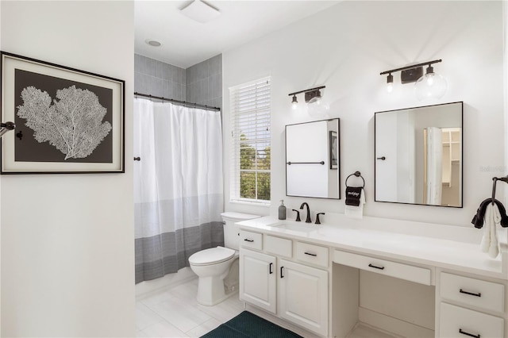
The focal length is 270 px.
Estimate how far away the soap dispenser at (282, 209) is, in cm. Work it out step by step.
Opposite edges: (282, 199), (282, 220)
Real size ≈ 20.8 cm
Size in pixels = 220 − 199 = 21 px
Distance = focal length × real size ÷ size in pixels = 270 × 20.8 ÷ 21 = 267.4 cm
